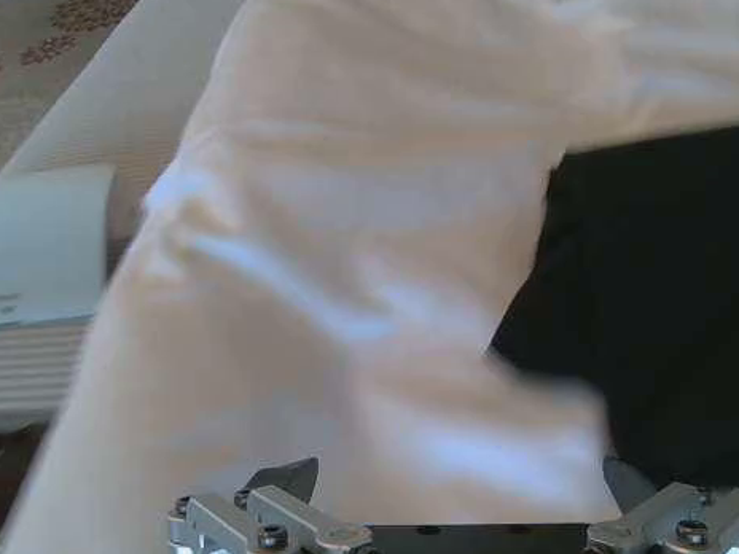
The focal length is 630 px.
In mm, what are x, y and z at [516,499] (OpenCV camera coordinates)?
(51, 78, 211)

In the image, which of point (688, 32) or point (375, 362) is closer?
point (375, 362)

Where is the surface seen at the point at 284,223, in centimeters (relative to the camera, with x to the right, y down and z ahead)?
(-3.9, -2.4, 30.1)

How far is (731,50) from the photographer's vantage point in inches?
13.26

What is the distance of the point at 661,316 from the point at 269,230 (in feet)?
0.57

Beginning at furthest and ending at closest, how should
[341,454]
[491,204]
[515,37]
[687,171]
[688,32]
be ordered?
[515,37], [688,32], [491,204], [687,171], [341,454]

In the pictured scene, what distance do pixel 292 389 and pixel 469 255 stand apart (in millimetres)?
101

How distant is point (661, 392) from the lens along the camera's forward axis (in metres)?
0.21

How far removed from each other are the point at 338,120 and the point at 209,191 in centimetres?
7.7

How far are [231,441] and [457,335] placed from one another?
10.2 centimetres

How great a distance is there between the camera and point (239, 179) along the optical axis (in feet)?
1.04

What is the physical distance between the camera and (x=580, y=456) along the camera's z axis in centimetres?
21.2

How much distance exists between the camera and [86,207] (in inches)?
23.73

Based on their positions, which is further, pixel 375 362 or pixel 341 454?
pixel 375 362

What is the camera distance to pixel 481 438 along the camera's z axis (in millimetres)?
231

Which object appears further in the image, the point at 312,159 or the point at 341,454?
the point at 312,159

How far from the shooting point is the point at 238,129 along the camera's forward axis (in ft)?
1.11

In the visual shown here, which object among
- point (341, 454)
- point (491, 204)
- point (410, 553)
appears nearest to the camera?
point (410, 553)

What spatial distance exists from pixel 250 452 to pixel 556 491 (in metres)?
0.11

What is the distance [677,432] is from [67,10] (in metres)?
2.90

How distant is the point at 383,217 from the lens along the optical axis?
1.002 feet

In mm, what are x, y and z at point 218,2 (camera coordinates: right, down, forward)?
(-238, -439, 1070)

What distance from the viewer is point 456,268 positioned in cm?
28.7
